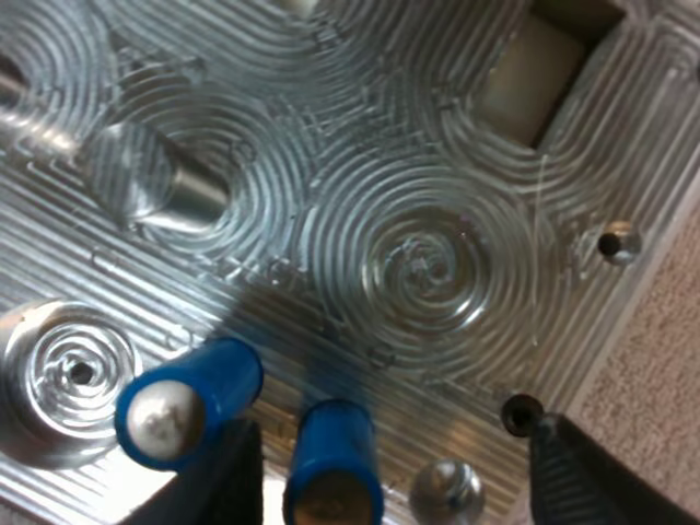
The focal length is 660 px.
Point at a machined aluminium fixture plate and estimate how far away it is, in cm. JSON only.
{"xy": [409, 265], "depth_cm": 16.1}
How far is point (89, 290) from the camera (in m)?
0.160
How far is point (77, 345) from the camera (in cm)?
16.0
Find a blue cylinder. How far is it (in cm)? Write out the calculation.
Pixel: (173, 410)
Opposite edges: (163, 365), (217, 437)
Size in the image = √((217 - 163)² + (437 - 365)²) = 90 px
Physical size ≈ 1.6 cm
Depth = focal length · physical size / size in the image = 660 · 1.6 / 90 = 11.7 cm
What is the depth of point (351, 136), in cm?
16.0
